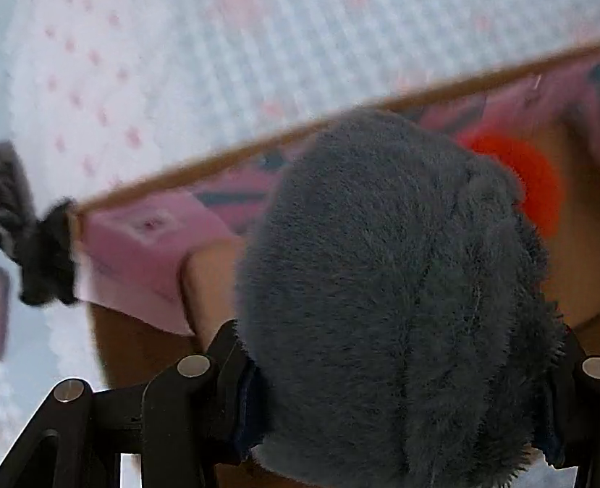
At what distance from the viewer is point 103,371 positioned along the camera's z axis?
0.193 m

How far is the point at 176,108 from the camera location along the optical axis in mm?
330

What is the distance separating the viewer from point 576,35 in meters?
0.295

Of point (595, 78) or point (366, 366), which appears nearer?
point (366, 366)

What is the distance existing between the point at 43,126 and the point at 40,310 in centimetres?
15.7

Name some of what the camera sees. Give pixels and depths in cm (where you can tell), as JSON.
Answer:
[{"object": "black scrunchie", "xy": [13, 219]}, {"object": "grey furry plush", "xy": [389, 305], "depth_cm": 8.0}]

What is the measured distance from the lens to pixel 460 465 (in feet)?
0.256

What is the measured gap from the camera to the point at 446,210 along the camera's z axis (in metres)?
0.081

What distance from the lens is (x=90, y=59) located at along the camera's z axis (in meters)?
0.349

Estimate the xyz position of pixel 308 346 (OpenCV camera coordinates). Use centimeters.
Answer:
(0.1, 2.0, 8.4)

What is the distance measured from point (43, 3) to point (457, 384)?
1.664 feet

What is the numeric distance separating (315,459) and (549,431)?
0.047 metres

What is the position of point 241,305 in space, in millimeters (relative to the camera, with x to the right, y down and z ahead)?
(-12, 13, 91)

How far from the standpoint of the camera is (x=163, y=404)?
7.5cm

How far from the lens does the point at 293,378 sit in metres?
0.086

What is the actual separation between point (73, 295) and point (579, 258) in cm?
36.7

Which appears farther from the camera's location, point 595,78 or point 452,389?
point 595,78

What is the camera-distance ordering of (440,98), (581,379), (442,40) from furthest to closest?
(442,40)
(440,98)
(581,379)
